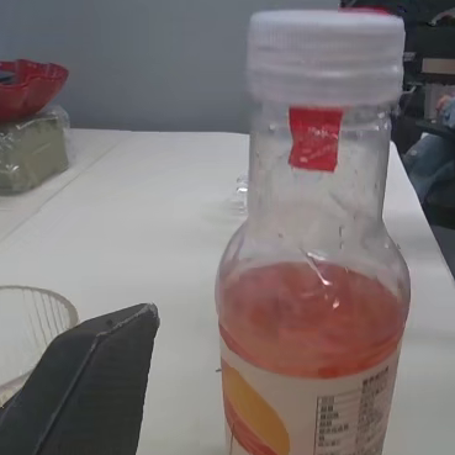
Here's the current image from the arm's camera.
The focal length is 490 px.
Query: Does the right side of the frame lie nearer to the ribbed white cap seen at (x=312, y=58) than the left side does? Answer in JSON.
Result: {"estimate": "yes"}
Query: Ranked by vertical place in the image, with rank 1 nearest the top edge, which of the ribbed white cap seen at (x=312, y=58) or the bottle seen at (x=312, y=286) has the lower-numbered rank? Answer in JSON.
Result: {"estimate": "the ribbed white cap"}
